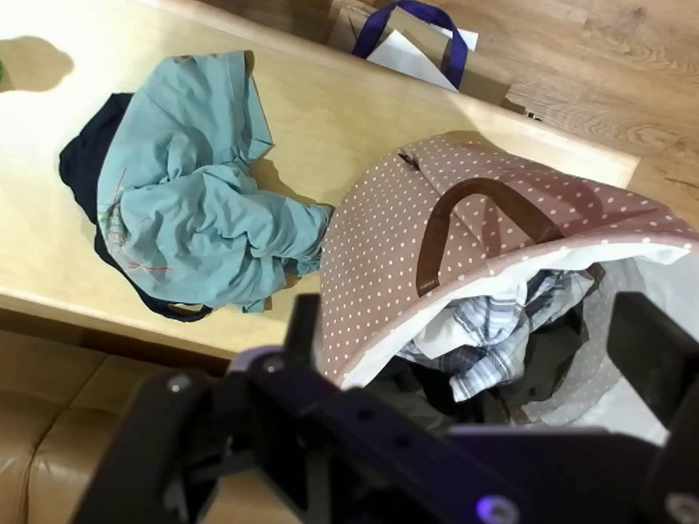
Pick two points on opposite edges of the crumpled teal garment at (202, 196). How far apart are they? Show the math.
Actual size ≈ 35.8 cm
Endpoints: (144, 83), (262, 310)
Size in the image = √((262 − 144)² + (310 − 83)²) = 256 px
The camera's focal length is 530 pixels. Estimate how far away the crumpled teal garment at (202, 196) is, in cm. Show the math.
Depth = focal length × actual size ÷ size in the image = 530 × 35.8 ÷ 256 = 74.1 cm
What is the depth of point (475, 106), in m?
0.77
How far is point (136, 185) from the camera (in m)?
0.69
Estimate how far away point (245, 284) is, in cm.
75.7
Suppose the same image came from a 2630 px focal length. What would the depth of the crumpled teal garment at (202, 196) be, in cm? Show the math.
Depth = focal length × actual size ÷ size in the image = 2630 × 35.8 ÷ 256 = 367.8 cm
